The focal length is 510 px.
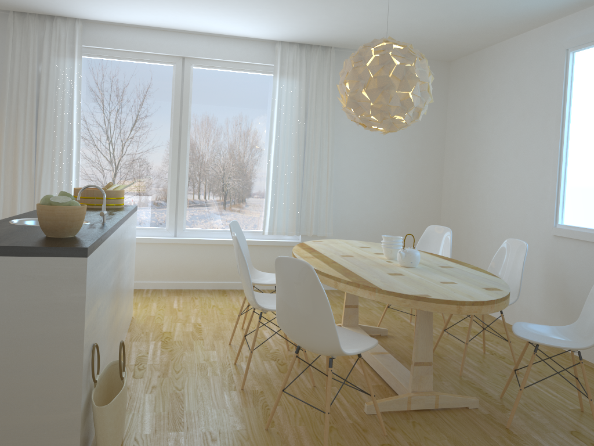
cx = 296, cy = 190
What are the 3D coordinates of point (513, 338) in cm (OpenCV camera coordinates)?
(183, 125, 434)

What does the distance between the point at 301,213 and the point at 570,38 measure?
3010mm

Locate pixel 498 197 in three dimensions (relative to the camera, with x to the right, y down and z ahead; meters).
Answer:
(1.97, 0.06, 5.03)

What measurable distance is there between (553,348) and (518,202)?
4.29 ft

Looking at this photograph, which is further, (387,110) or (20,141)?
(20,141)

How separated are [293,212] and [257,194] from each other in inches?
18.4

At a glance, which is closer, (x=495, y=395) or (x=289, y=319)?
(x=289, y=319)

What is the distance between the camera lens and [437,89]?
6.04 meters

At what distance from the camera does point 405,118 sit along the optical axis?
3.28 m

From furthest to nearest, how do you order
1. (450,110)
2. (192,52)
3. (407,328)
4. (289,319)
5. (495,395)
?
(450,110), (192,52), (407,328), (495,395), (289,319)

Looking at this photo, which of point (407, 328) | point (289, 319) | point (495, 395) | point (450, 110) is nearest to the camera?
point (289, 319)

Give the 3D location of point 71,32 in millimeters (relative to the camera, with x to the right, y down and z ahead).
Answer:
(-2243, -1574, 5109)

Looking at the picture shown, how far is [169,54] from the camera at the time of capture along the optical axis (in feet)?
17.6

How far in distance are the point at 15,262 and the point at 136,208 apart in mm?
2282

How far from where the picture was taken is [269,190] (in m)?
5.59

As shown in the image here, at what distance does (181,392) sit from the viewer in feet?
9.64

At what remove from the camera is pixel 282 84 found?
560 centimetres

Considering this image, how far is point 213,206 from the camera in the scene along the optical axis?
561 cm

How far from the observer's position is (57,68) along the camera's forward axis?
16.6ft

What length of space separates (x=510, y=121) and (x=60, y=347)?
4.33 meters

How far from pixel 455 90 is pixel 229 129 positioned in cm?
263

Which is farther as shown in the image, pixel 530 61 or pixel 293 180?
pixel 293 180

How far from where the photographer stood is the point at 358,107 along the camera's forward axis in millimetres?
3325
